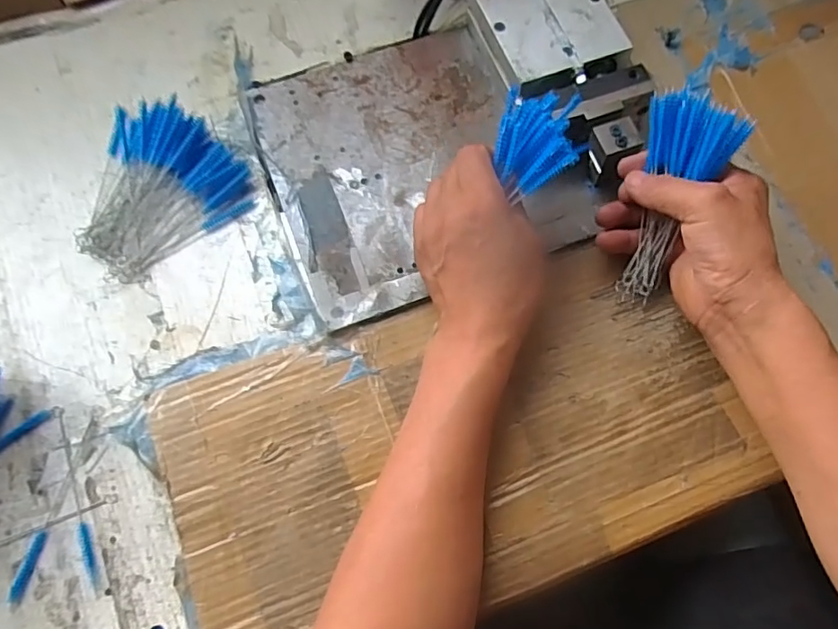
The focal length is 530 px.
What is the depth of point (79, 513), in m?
0.350
